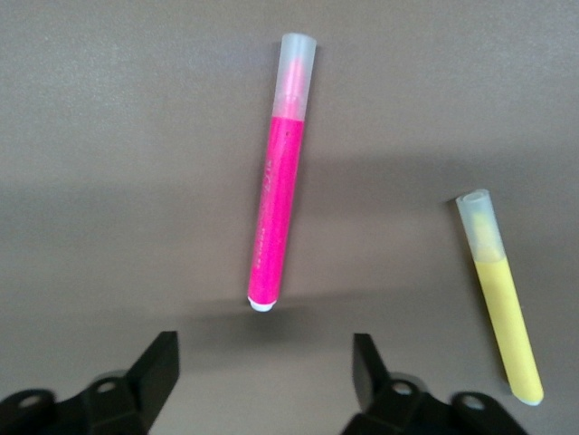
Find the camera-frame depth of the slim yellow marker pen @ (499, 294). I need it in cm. 18.2 cm
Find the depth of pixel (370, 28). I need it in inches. 6.3 in
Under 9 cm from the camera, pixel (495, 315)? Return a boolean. false
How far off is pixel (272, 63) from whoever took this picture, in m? 0.162 m
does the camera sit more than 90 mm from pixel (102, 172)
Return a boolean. true
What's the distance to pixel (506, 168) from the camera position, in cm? 17.6 cm
